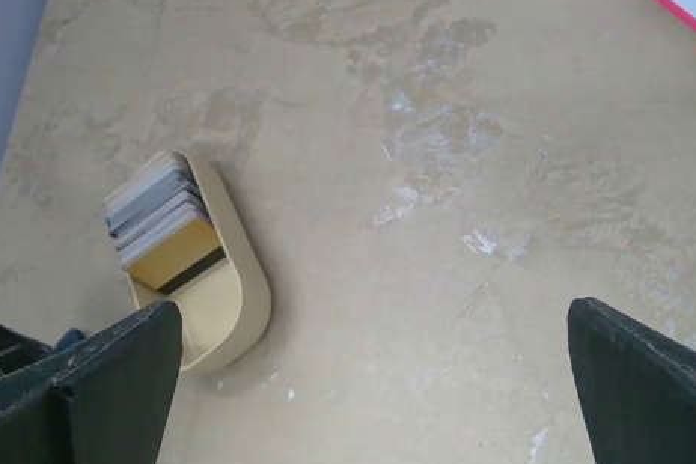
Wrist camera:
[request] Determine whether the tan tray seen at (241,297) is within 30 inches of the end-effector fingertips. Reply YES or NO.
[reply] YES
